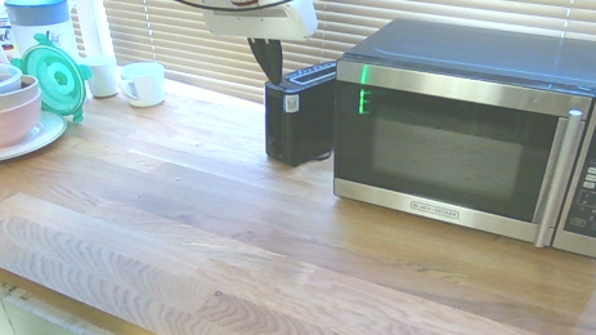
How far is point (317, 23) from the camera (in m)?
0.766
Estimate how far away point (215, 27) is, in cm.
83.3
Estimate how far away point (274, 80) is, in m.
0.874
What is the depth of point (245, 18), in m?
0.790
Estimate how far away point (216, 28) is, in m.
0.834
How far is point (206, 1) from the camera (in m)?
0.801
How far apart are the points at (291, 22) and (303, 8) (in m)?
0.033
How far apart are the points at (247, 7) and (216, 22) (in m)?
0.076
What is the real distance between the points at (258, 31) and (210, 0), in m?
0.088
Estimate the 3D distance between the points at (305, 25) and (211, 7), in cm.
17.0
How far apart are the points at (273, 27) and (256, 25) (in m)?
0.030
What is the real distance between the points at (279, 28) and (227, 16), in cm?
9.5
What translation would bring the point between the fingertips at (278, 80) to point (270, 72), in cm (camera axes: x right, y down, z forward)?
-1.1, -0.9, -2.0
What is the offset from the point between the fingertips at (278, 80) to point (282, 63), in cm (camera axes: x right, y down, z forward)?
0.9, -2.4, -2.4
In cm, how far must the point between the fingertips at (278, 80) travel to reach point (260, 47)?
7.4
